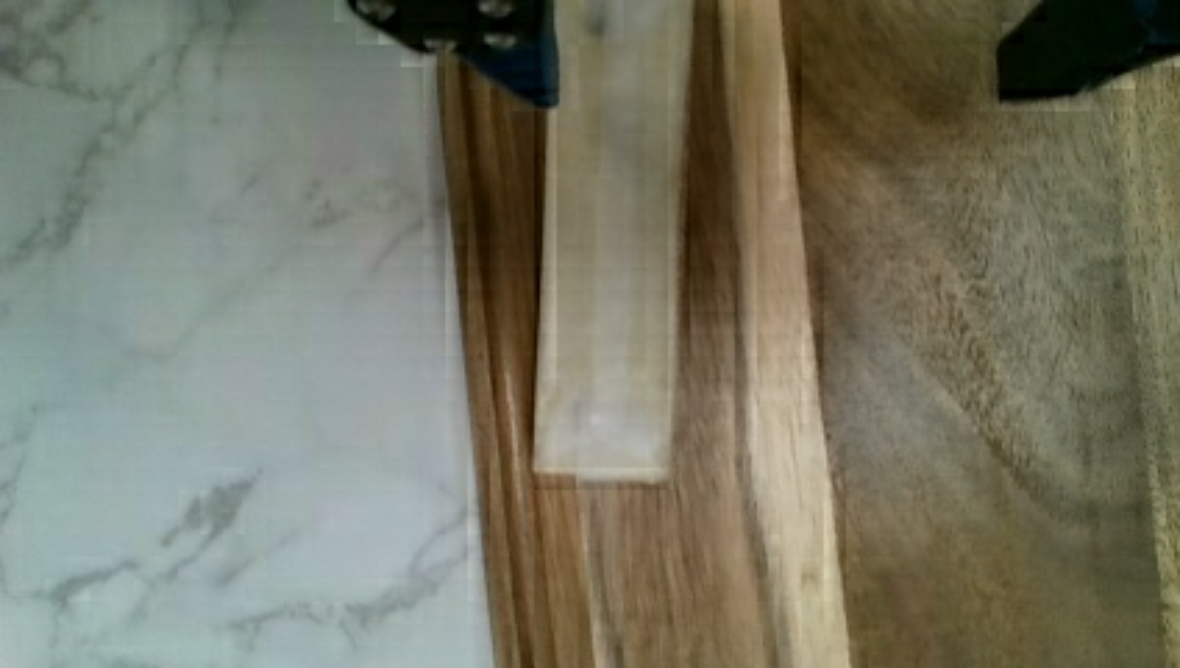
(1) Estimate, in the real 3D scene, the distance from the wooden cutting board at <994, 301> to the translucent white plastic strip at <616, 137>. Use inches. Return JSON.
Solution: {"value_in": 4.0}
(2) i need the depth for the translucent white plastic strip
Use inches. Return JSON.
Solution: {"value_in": 8.8}
